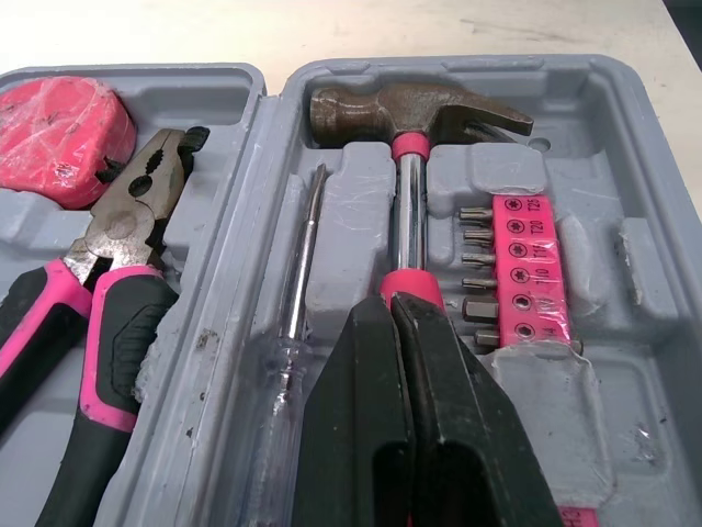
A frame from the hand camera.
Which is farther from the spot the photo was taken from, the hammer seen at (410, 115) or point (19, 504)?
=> the hammer seen at (410, 115)
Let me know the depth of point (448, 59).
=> 15.4 cm
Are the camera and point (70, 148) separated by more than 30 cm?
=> nope
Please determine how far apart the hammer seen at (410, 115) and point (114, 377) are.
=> 11.6 cm
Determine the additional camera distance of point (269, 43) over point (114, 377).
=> 9.8 cm
